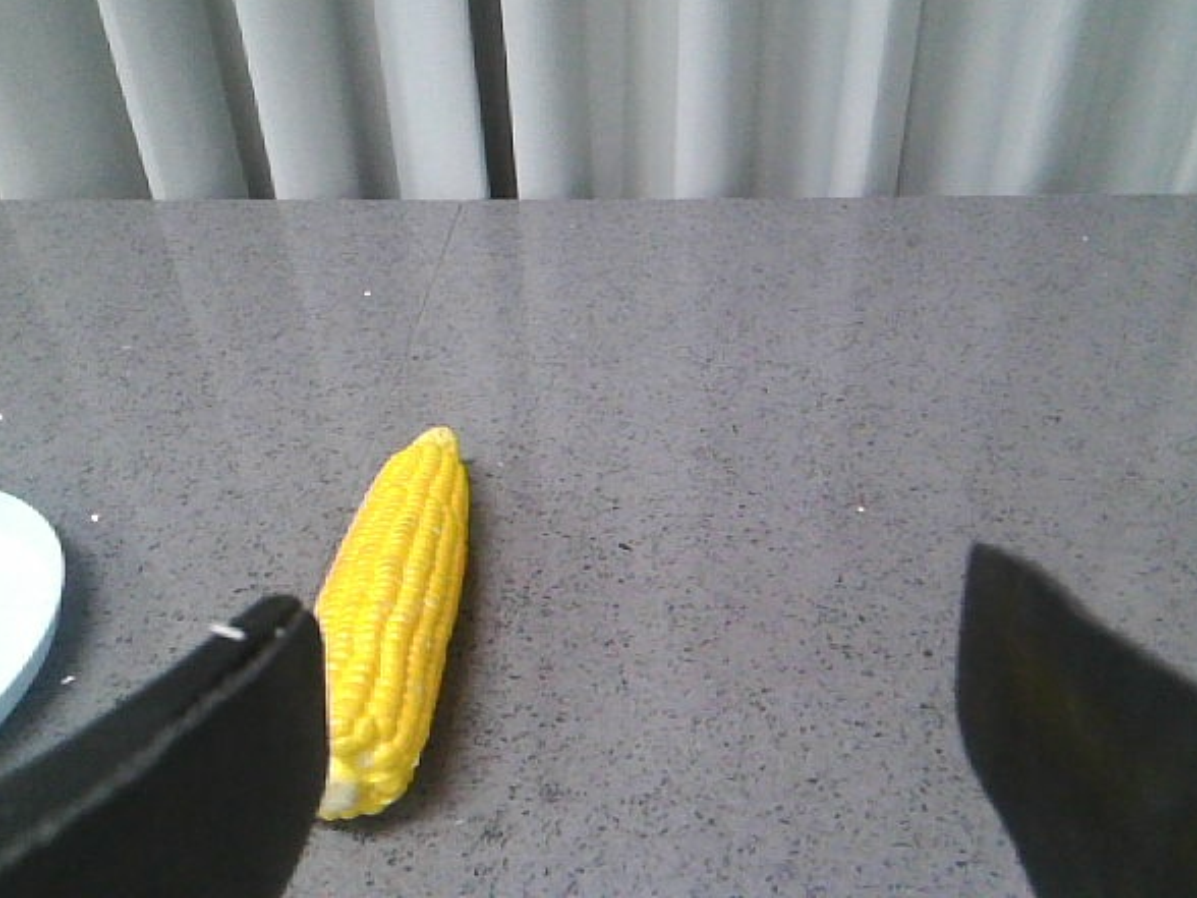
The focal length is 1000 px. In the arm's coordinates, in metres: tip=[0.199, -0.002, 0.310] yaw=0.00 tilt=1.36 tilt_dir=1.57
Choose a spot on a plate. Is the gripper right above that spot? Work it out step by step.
Plate: pixel (21, 603)
Going straight down, the gripper lands: below the image
Error right in the image ≈ -0.246 m
Error up in the image ≈ 0.200 m
Image right, in the arm's axes = (cos(yaw), sin(yaw)) = (cos(0.00), sin(0.00)) = (1.000, 0.000)
Image up, in the arm's axes = (-sin(yaw), cos(yaw)) = (0.000, 1.000)
Move = error right · image right + error up · image up = -0.246 · (1.000, 0.000) + 0.200 · (0.000, 1.000) = (-0.246, 0.200) m
Goal = tip + move = (0.199, -0.002) + (-0.246, 0.200) = (-0.047, 0.198) m
Distance to move = √((-0.246)² + 0.200²) = 0.317 m
Lined up (within 0.02 m)? 0.317 ≥ 0.02, so no
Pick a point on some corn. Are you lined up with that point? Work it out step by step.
Corn: pixel (395, 607)
Going straight down, the gripper lands: below the image
Error right in the image ≈ -0.089 m
Error up in the image ≈ 0.160 m
Image right, in the arm's axes = (cos(yaw), sin(yaw)) = (cos(0.00), sin(0.00)) = (1.000, 0.000)
Image up, in the arm's axes = (-sin(yaw), cos(yaw)) = (0.000, 1.000)
Move = error right · image right + error up · image up = -0.089 · (1.000, 0.000) + 0.160 · (0.000, 1.000) = (-0.089, 0.160) m
Goal = tip + move = (0.199, -0.002) + (-0.089, 0.160) = (0.110, 0.158) m
Distance to move = √((-0.089)² + 0.160²) = 0.183 m
Lined up (within 0.02 m)? 0.183 ≥ 0.02, so no
